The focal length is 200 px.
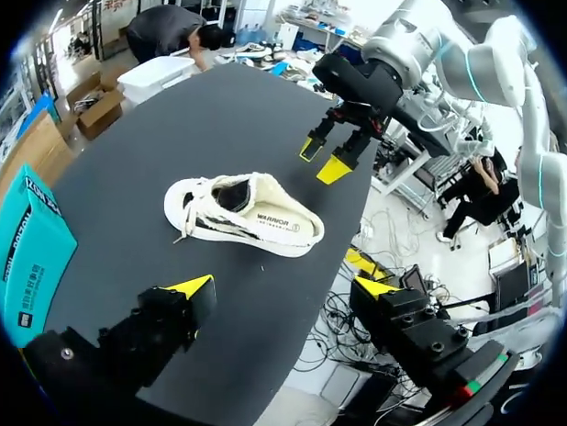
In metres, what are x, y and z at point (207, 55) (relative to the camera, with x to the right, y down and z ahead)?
(-1.244, -2.581, 2.218)

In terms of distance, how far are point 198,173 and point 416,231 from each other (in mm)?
1852

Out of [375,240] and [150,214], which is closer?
[150,214]

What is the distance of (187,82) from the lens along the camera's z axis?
1.631 feet

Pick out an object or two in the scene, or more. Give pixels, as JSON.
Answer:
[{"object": "shoe", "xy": [245, 216]}]

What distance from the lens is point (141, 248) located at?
0.848 ft

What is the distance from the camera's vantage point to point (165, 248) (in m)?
0.272

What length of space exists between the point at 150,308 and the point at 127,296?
0.863 ft

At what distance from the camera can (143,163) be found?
12.87 inches

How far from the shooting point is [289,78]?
3.543ft

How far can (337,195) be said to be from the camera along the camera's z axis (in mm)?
413

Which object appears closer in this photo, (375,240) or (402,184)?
(375,240)

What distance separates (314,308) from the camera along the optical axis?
11.51 inches

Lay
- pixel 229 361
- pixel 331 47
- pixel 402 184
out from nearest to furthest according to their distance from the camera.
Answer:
pixel 229 361 < pixel 402 184 < pixel 331 47

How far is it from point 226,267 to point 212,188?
0.411ft

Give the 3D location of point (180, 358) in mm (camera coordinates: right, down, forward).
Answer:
(-155, 220, 200)

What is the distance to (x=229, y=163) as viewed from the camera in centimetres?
37.9

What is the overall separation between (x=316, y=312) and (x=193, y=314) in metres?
0.260
